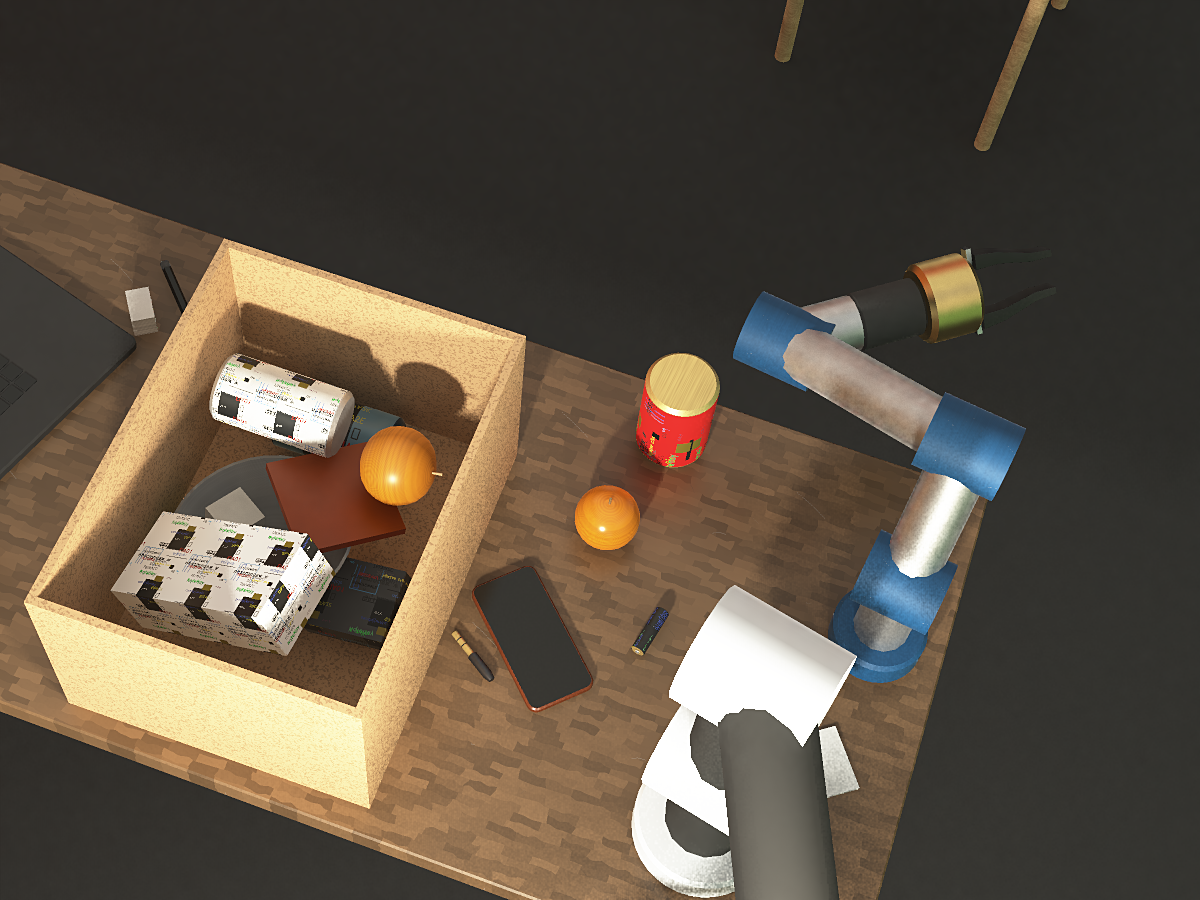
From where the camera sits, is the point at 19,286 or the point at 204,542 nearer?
the point at 204,542

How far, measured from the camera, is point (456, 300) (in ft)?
9.652

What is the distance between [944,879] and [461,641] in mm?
1041

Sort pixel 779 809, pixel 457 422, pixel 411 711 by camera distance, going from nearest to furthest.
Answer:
pixel 779 809 < pixel 411 711 < pixel 457 422

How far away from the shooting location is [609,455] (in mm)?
1908

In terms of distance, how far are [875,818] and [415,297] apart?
4.747 ft

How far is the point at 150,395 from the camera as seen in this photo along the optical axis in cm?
165.5

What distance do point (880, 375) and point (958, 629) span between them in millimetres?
1123

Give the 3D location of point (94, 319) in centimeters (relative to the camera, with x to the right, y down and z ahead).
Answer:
(-52.4, -13.5, 192.7)

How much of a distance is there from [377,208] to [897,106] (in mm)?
920

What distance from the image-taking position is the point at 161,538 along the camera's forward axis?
167.0 cm

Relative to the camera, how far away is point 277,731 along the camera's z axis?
1605 millimetres

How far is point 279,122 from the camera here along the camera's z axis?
10.145 feet

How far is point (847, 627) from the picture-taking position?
1.792 meters

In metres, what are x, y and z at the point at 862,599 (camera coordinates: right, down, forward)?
(0.240, 0.137, 1.699)

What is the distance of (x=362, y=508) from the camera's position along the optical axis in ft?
5.698

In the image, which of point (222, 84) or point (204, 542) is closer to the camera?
point (204, 542)
